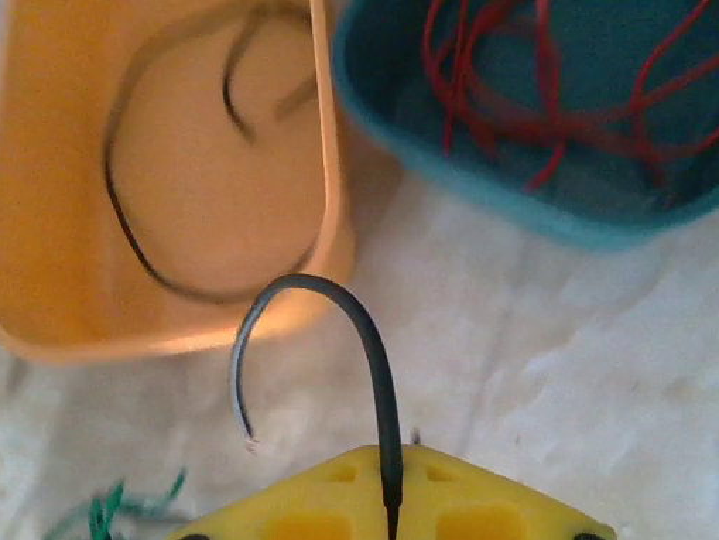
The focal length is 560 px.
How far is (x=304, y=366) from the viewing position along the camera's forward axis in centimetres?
26.0

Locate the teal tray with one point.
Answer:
(521, 212)

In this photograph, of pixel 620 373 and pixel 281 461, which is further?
pixel 281 461

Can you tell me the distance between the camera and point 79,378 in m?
0.288

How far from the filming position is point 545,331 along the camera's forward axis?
236mm

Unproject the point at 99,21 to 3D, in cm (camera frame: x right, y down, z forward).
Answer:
(-15.2, -14.5, 32.7)

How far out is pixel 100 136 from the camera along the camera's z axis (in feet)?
1.034

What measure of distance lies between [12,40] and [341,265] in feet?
0.654

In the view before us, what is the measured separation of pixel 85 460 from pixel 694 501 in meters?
0.271

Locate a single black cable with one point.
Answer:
(382, 400)

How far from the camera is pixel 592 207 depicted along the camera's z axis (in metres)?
0.243

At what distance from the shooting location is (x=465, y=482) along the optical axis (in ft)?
0.248

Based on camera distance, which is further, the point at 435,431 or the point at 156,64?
the point at 156,64

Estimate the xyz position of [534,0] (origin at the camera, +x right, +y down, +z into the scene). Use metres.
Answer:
(0.089, -0.136, 0.275)

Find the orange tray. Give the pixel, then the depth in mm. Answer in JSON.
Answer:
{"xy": [331, 132], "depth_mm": 214}

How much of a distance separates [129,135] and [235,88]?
6.6 cm

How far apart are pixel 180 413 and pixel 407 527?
0.227 m

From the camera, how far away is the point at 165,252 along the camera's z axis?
0.291 meters

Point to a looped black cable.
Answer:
(109, 183)

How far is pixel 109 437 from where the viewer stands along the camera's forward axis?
0.903 feet

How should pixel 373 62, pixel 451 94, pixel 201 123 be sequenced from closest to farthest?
pixel 373 62, pixel 451 94, pixel 201 123
